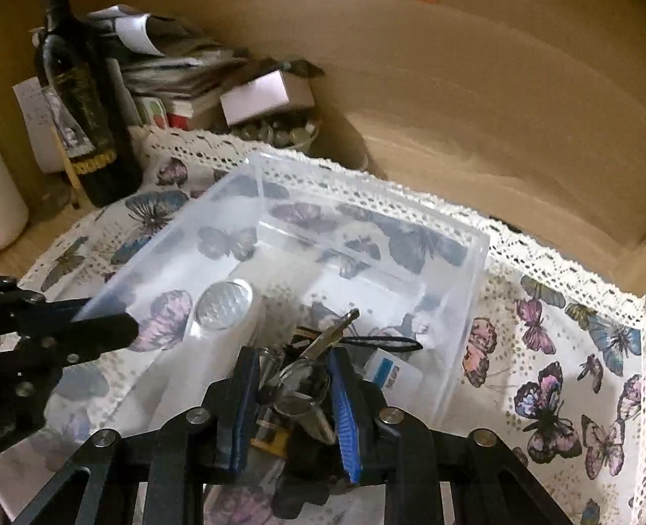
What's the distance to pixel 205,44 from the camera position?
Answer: 27.7 cm
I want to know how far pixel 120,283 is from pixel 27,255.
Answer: 25.5 cm
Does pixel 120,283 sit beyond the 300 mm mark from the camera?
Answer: no
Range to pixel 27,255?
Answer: 23.4 cm
